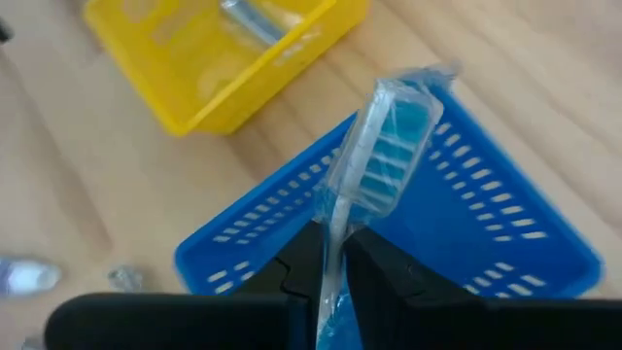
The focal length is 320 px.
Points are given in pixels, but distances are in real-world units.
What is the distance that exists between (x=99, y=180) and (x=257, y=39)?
0.16 m

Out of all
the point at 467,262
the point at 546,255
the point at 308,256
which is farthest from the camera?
the point at 467,262

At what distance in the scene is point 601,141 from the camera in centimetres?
17.7

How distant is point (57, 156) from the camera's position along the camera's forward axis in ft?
0.81

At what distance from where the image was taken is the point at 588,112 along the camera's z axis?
180 millimetres

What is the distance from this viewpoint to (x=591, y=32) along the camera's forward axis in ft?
0.61

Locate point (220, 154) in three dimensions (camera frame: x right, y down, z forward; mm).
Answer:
(-62, -16, 221)

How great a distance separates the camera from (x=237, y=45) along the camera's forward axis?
0.747 feet

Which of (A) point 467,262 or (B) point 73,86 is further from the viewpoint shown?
(B) point 73,86

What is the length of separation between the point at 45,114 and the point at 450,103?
11.95 inches

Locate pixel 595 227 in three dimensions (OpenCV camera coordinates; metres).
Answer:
(0.158, 0.028, 0.172)

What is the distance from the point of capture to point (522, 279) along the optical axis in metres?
0.15

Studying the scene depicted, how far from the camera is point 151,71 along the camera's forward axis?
198 millimetres

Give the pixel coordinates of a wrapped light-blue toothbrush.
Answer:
[377, 160]

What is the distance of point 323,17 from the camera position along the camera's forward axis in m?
0.17

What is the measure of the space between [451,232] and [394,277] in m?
0.13

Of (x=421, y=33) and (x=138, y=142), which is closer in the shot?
(x=421, y=33)

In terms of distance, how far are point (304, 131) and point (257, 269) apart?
0.310ft
